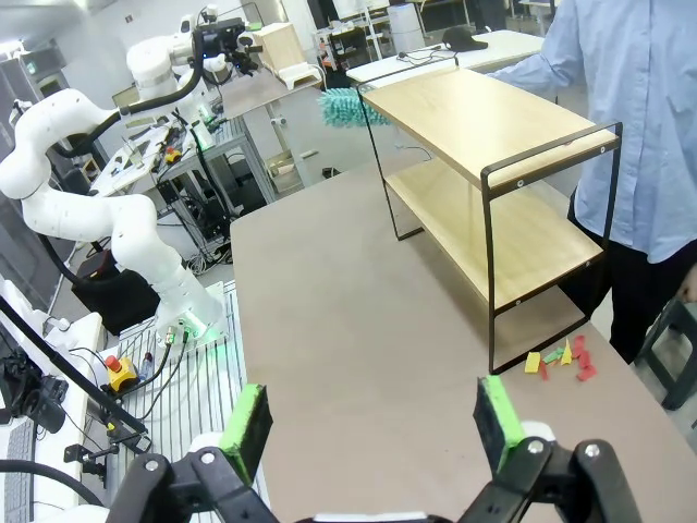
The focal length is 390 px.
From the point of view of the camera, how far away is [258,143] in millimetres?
2301

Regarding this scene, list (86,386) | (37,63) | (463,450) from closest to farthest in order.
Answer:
(463,450) → (86,386) → (37,63)

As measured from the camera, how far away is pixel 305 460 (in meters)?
0.561

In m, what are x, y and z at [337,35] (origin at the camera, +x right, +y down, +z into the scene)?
(-0.131, -2.981, 4.372)

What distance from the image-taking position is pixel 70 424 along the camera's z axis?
0.780 metres

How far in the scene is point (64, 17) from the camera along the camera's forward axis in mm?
3480

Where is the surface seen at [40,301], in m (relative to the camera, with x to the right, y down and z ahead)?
(-3.069, 0.309, 3.075)

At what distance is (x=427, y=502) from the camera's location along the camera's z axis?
462 mm

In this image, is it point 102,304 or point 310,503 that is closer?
point 310,503

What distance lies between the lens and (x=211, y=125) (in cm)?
239.2

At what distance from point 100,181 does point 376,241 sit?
233.3 centimetres

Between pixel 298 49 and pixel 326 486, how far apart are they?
91.47 inches

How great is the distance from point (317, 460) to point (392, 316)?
29.5cm

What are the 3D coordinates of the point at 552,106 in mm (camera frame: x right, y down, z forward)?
(278, -223, 450)

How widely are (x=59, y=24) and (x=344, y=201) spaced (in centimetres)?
552.3

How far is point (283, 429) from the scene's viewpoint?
2.005 feet

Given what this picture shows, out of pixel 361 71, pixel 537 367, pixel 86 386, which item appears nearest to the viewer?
pixel 537 367

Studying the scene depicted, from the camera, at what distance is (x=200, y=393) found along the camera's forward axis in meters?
0.893

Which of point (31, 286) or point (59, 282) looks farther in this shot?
point (59, 282)

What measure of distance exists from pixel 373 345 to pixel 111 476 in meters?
0.742

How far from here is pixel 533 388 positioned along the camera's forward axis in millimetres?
532

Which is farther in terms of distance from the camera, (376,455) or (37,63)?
(37,63)

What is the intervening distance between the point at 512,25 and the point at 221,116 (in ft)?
11.132
